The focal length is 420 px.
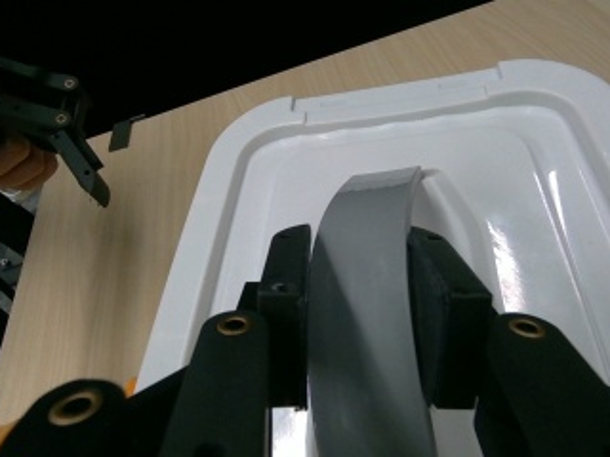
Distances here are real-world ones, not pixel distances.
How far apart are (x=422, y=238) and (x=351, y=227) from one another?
0.01 m

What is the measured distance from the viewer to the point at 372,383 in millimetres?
71

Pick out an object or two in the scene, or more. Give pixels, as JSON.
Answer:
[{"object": "lid", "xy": [523, 191]}]

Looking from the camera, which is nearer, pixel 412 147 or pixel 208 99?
pixel 412 147

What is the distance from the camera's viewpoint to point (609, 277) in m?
0.11

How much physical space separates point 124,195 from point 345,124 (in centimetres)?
28.7

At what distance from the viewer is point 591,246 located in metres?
0.12

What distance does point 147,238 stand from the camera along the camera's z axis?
356 millimetres

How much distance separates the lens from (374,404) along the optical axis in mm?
70

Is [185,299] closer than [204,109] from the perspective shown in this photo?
Yes

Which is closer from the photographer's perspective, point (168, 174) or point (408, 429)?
point (408, 429)

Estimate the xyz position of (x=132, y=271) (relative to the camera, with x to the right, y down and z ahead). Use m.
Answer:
(-0.140, 0.035, 0.340)

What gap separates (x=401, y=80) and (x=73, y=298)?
34.8 cm

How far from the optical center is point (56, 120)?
22.7 centimetres

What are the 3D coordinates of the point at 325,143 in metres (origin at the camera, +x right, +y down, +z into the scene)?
(0.009, -0.037, 0.180)

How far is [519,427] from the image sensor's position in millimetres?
50

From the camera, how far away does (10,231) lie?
4.193 feet
